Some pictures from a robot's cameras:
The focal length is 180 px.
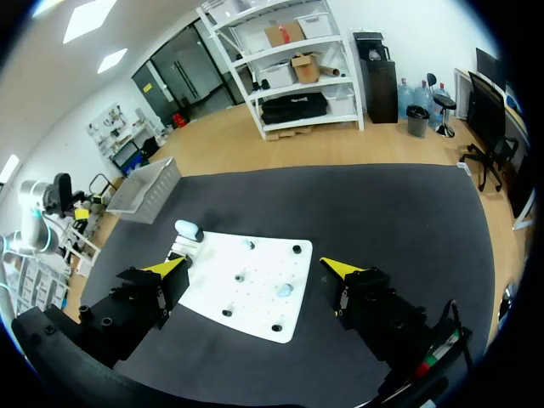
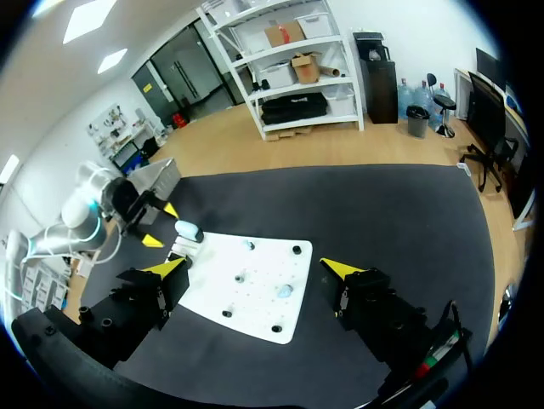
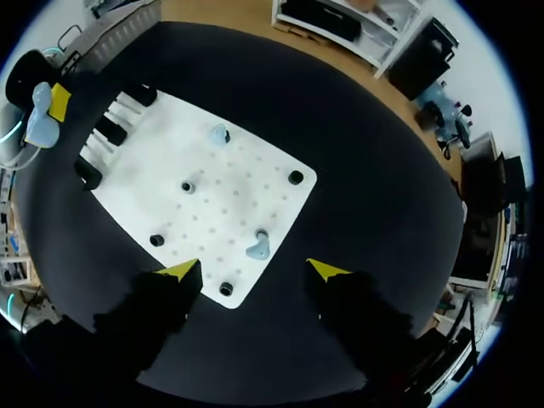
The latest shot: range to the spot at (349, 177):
7.1 inches
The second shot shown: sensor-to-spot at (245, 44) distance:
55.9 inches
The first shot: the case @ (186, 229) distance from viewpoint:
13.1 inches
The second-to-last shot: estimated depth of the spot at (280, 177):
15.8 inches
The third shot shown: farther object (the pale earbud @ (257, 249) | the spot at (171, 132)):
the spot at (171, 132)
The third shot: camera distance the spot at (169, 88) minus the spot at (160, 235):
1.1 inches
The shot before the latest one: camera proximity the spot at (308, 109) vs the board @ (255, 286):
the board @ (255, 286)
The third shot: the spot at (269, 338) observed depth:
6.0 inches
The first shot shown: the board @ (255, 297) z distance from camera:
9.4 inches
